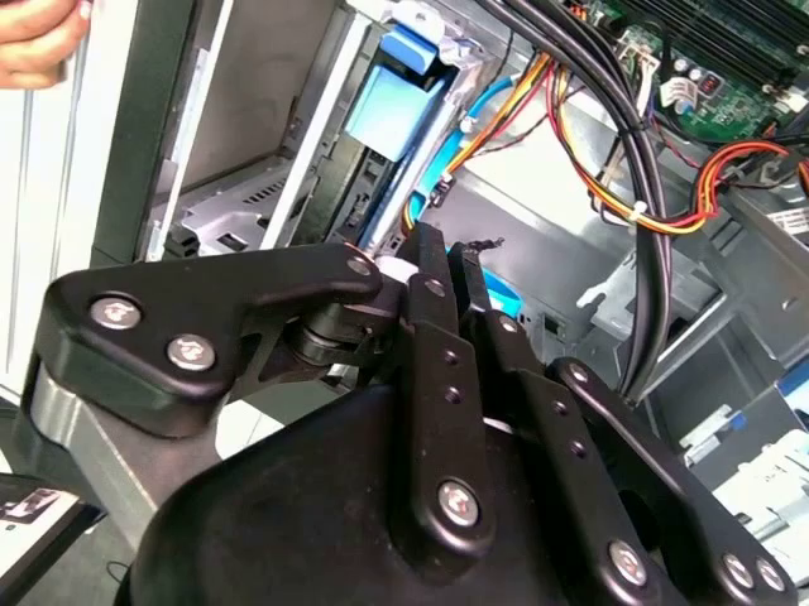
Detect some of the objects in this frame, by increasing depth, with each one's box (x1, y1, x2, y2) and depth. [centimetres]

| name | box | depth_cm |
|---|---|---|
| light blue plastic latch | [379, 25, 437, 76] | 15.7 |
| light blue plastic latch | [345, 66, 446, 162] | 17.2 |
| black cable bundle | [477, 0, 671, 399] | 21.3 |
| red and yellow wire | [546, 71, 809, 235] | 25.0 |
| open metal computer case | [92, 0, 809, 583] | 25.5 |
| blue cable | [410, 74, 520, 221] | 25.6 |
| green circuit board | [589, 0, 809, 140] | 26.4 |

